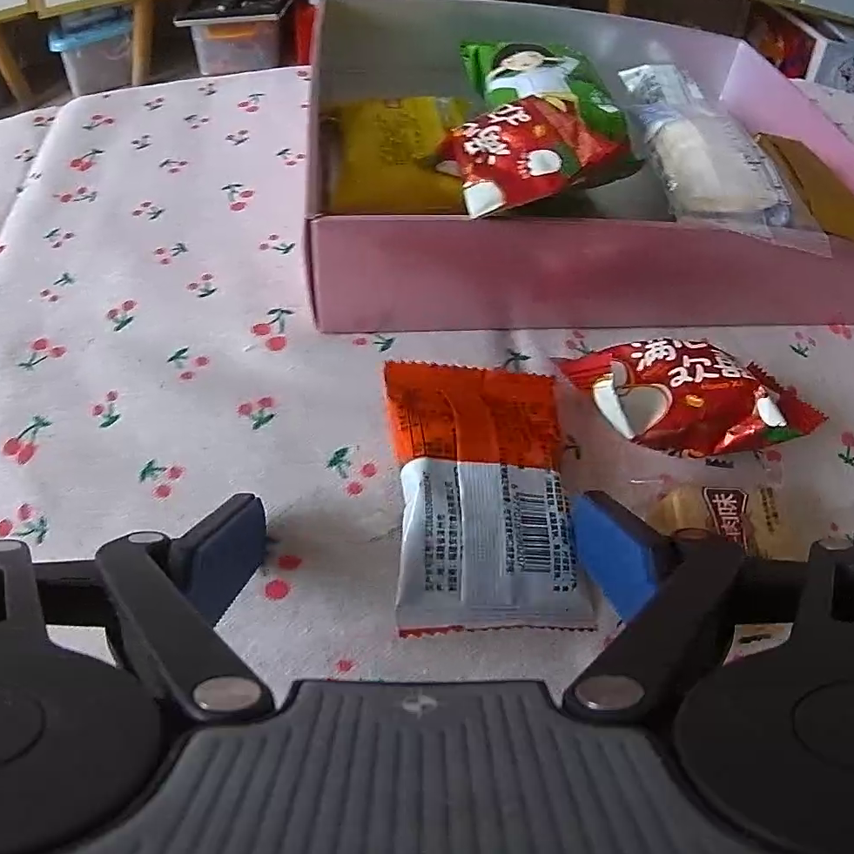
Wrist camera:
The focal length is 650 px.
Input: Would you mind estimating how wide the orange-and-silver packet at 484,502 is?
Output: 40 mm
Input: Which one is more distant from the lens: the cherry-print cloth or the orange-and-silver packet at 484,502?
Output: the cherry-print cloth
Input: The pink box and the red packet at 684,402: which is further from the camera?
Output: the pink box
